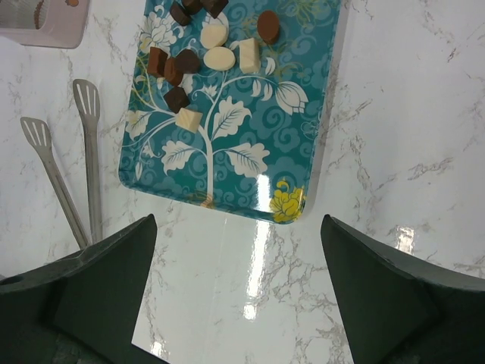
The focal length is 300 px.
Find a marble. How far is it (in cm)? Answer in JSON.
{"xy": [239, 292], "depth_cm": 35.0}
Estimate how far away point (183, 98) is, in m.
0.374
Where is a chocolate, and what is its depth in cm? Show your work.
Location: (176, 98)
Edge pixels: (170, 90), (182, 107)
Span in the image = √((182 - 170)² + (107 - 90)²) = 21 px
Actual span ≈ 2.7 cm
Depth = focal length · actual span / span in the image = 300 · 2.7 / 21 = 38.6 cm
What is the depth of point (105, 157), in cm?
44.9
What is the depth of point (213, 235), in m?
0.367
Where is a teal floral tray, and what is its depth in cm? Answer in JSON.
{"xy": [245, 164], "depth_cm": 34.9}
